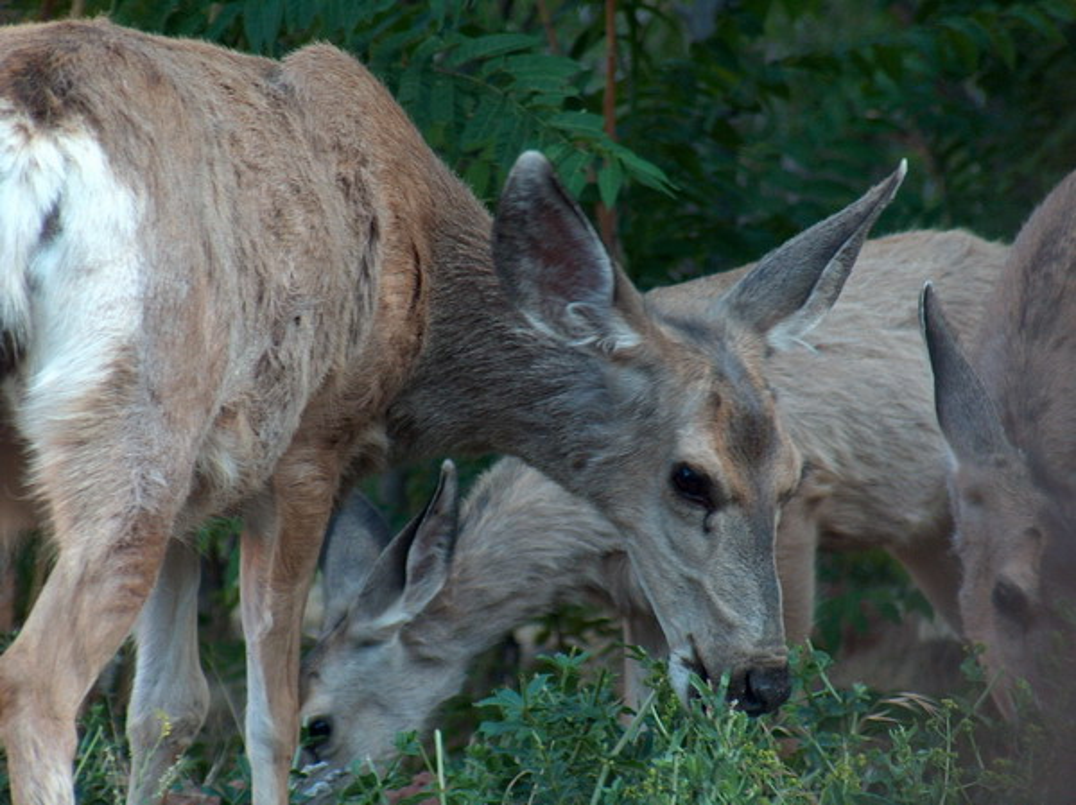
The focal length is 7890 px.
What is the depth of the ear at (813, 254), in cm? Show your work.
Edge pixels: (722, 311), (907, 172)
Actual size ≈ 19.0 cm
Apparent size = √((907 − 722)² + (311 − 172)²) = 231 px
Distance = focal length × actual size / apparent size = 7890 × 19.0 / 231 = 649.0 cm
